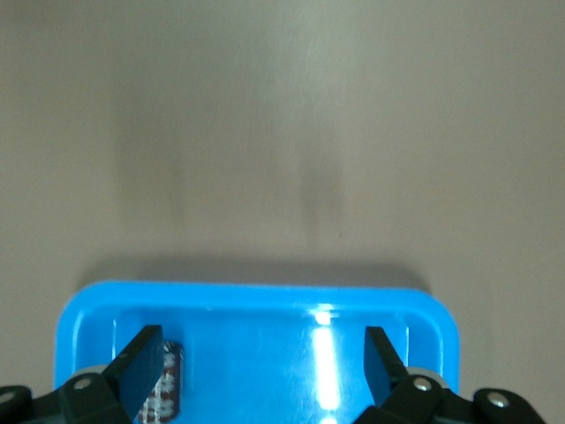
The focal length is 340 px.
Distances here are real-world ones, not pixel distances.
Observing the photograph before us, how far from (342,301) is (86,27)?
0.879 ft

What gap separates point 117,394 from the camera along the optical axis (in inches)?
4.42

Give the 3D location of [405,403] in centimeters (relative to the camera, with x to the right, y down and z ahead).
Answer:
(3.4, 5.2, 9.5)

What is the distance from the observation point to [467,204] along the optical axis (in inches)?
9.99

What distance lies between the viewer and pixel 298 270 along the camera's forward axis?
0.252 metres

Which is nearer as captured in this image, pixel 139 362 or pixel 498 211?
pixel 139 362

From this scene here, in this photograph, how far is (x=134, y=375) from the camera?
0.123m

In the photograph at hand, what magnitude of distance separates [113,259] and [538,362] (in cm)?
32.5

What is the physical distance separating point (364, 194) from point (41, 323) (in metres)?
0.255

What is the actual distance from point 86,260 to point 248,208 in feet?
0.408

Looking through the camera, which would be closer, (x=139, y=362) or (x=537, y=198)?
(x=139, y=362)

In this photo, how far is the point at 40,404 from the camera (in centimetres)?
10.4

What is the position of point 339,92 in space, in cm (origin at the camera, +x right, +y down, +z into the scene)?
(4.0, -9.1, 25.3)

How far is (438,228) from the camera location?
25.3 cm

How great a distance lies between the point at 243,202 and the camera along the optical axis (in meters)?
0.251

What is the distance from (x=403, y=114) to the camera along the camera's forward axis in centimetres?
25.4

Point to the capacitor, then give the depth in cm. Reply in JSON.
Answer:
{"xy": [166, 392], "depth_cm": 21.9}

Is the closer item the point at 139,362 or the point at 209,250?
the point at 139,362
